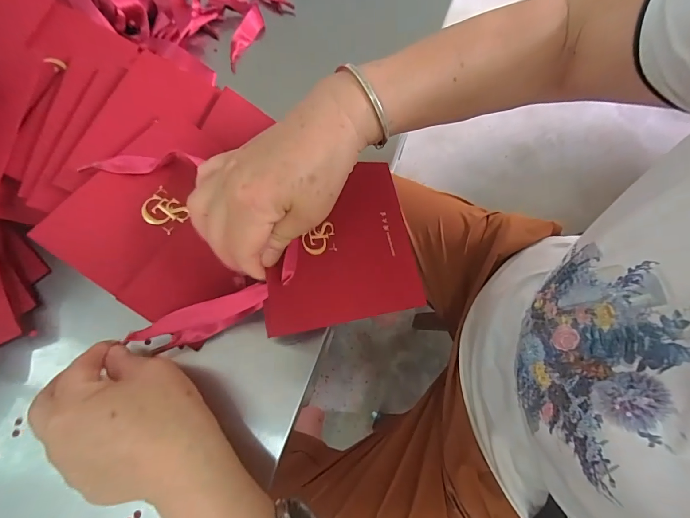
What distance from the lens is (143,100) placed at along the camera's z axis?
300mm

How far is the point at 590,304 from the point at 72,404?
1.092 feet

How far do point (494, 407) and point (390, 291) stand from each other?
0.17m

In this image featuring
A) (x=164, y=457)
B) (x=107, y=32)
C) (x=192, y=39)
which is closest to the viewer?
(x=164, y=457)

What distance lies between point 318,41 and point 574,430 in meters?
0.59

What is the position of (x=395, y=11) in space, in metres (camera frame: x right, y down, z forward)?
(0.075, -0.367, 0.518)

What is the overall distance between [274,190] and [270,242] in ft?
0.15

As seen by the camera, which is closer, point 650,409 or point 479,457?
point 650,409

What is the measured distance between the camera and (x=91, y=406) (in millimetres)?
191

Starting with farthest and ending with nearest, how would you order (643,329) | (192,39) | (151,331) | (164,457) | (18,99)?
(192,39)
(18,99)
(151,331)
(643,329)
(164,457)

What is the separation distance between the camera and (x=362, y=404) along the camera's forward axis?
3.294 feet

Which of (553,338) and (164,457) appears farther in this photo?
(553,338)

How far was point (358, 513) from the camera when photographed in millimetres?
382

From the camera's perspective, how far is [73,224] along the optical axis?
25.1 cm

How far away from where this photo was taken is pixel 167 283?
0.27 meters

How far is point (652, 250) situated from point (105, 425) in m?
0.33

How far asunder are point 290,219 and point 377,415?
2.955 ft

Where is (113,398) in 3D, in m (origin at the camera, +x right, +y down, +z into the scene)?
(-0.130, 0.078, 0.196)

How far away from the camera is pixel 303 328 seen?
26.4cm

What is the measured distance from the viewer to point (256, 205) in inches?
8.13

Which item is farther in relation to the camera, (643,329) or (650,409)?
(643,329)

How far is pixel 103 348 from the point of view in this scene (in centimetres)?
24.9

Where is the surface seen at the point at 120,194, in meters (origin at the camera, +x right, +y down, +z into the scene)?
(-0.169, -0.049, 0.263)
